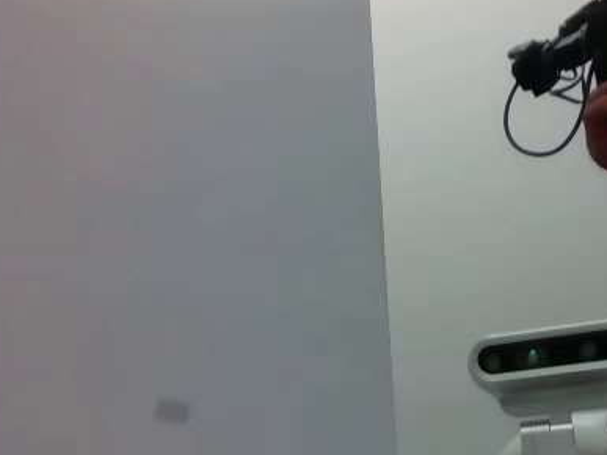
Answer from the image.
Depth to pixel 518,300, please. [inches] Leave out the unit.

79.6

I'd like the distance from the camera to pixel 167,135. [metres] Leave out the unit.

0.894

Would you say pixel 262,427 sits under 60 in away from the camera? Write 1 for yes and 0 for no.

1

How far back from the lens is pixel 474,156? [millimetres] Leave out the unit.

2096

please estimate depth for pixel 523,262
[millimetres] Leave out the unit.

2036

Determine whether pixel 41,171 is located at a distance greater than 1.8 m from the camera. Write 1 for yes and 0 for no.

0

